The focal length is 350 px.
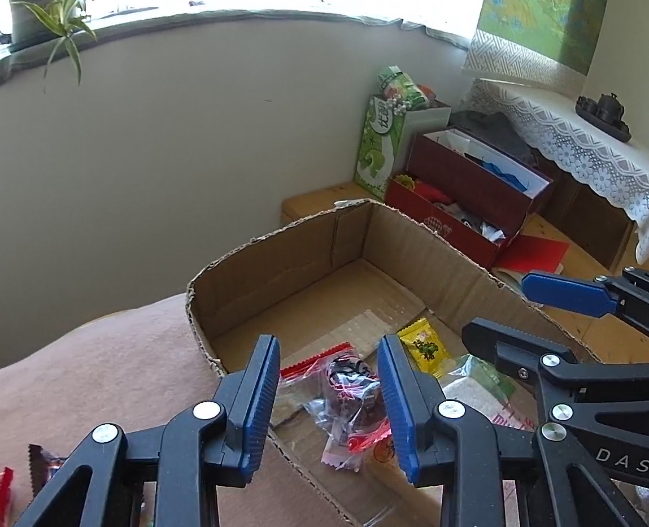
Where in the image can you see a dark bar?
(44, 466)

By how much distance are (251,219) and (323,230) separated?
0.546 m

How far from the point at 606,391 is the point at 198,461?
0.124 m

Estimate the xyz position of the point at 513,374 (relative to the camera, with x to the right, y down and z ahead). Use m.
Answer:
(0.075, 0.045, 0.119)

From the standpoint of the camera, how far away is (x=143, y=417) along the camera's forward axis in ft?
0.599

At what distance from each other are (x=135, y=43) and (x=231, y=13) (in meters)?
0.165

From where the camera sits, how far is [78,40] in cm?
33.0

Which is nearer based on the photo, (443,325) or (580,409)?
(580,409)

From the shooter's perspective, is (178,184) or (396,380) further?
(178,184)

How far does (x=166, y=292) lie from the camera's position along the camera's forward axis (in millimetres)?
737

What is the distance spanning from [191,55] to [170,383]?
19.84 inches

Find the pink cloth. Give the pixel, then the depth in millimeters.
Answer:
(82, 375), 191 millimeters

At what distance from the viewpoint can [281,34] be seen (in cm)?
52.8

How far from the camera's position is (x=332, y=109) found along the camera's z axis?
71.0 cm

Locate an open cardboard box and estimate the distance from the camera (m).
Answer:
(279, 257), 0.240 m

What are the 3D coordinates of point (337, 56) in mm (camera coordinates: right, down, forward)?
(25, -425, 625)

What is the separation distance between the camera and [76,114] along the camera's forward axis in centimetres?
39.9

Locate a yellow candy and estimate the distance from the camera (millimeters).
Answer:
(423, 345), 231 millimeters

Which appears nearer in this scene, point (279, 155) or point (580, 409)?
point (580, 409)

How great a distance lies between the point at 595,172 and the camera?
2.340 ft

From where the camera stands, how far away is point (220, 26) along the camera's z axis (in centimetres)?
45.7
